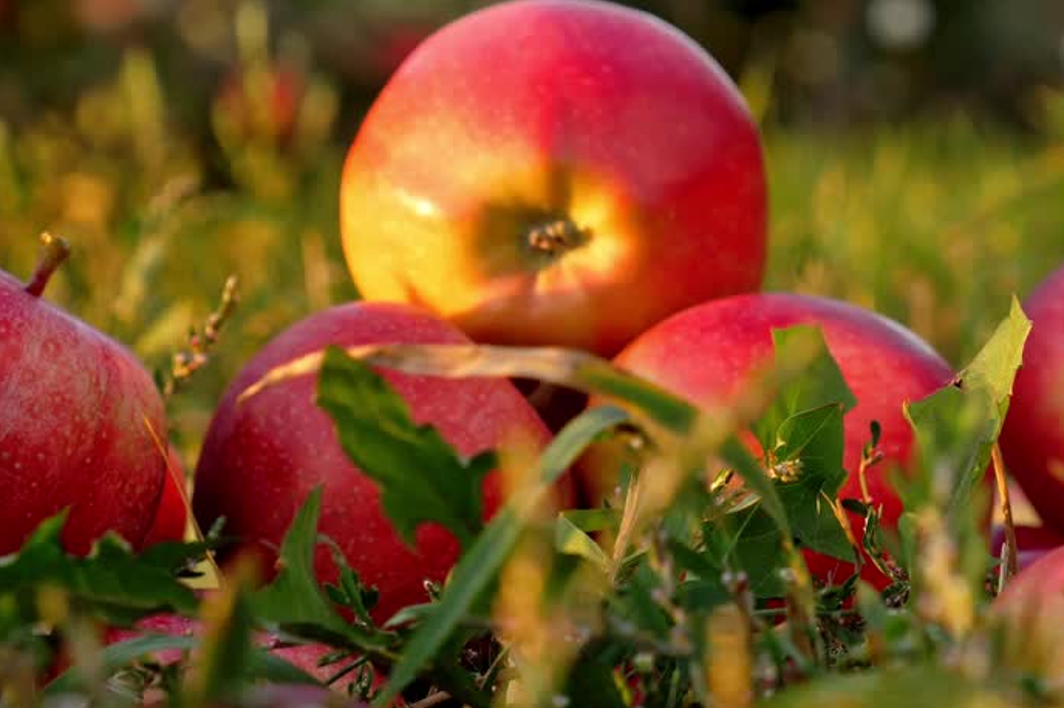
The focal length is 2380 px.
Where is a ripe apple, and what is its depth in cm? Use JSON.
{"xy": [555, 178], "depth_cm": 42.0}
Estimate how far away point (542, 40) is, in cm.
42.8
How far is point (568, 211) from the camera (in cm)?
42.4
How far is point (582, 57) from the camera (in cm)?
42.6
